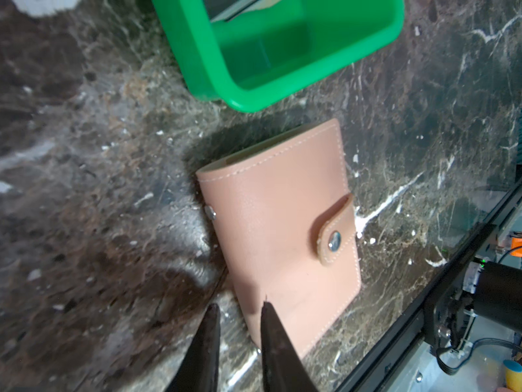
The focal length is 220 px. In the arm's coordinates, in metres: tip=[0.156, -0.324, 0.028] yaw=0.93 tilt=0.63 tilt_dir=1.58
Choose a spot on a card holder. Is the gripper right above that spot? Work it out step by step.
Card holder: pixel (277, 237)
Spot straight below the gripper: (218, 296)
Gap right in the image ≈ 0.020 m
Gap up in the image ≈ 0.030 m
Image right, in the arm's axes = (cos(yaw), sin(yaw)) = (cos(0.93), sin(0.93)) = (0.598, 0.802)
Image up, in the arm's axes = (-sin(yaw), cos(yaw)) = (-0.802, 0.598)
Move = gap right · image right + gap up · image up = 0.020 · (0.598, 0.802) + 0.030 · (-0.802, 0.598) = (-0.012, 0.034) m
Target = tip + move = (0.156, -0.324) + (-0.012, 0.034) = (0.144, -0.290) m
Length of the move = √((-0.012)² + 0.034²) = 0.036 m
Lined up (within 0.02 m)? 0.036 ≥ 0.02, so no
